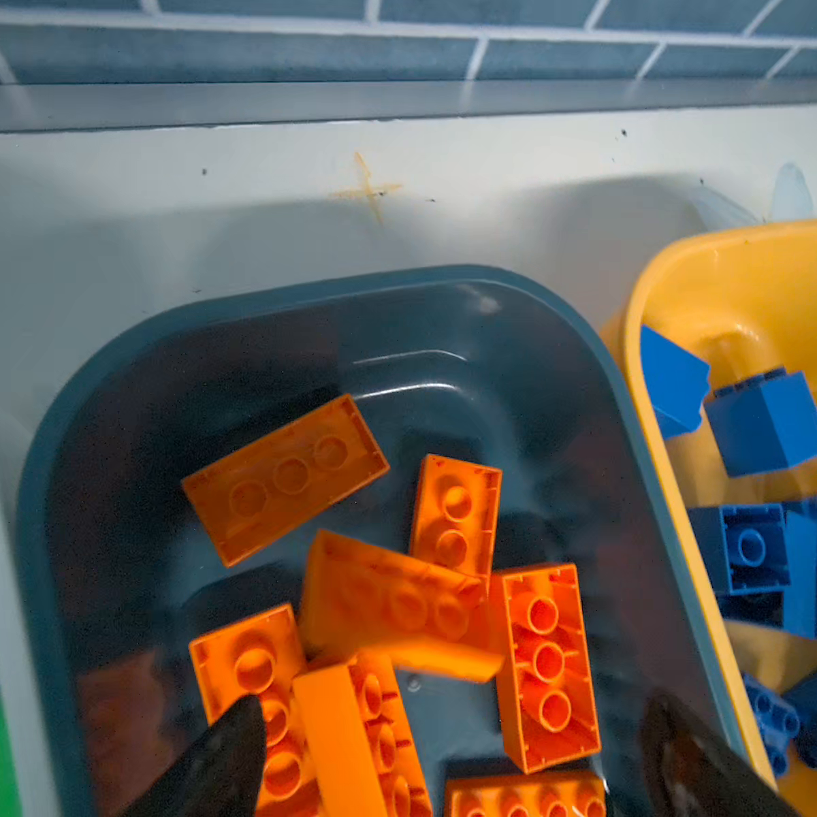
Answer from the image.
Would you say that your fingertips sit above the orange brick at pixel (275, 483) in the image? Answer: no
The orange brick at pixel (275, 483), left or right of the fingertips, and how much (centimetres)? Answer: left by 6.0
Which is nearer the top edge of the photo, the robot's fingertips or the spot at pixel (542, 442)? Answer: the spot at pixel (542, 442)
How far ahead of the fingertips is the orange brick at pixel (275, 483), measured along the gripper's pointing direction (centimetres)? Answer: 7.8
